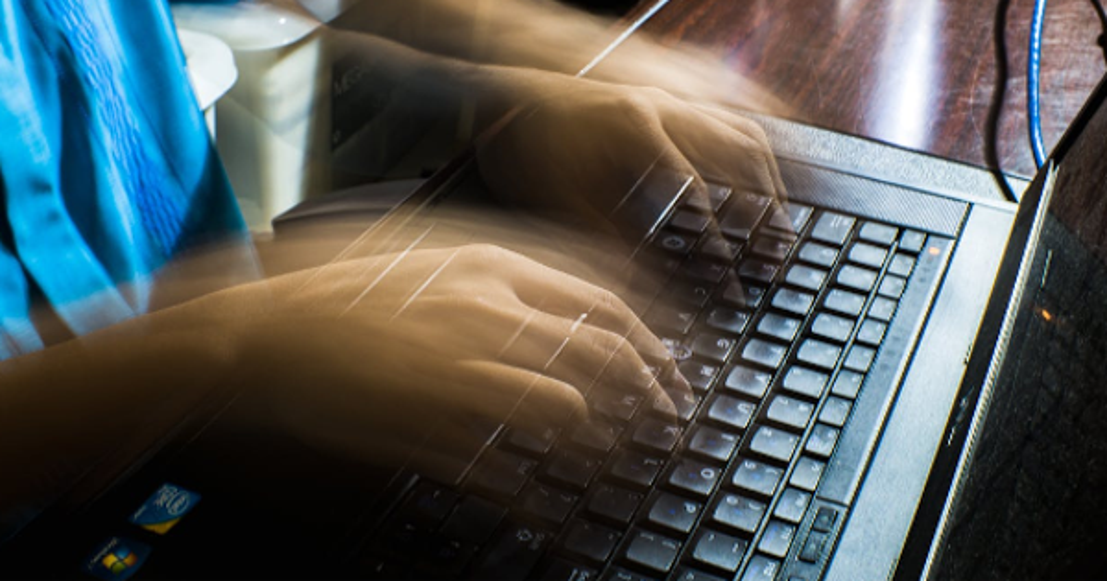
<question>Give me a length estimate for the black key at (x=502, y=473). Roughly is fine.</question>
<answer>about 16mm</answer>
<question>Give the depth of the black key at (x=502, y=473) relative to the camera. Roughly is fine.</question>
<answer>about 426mm</answer>
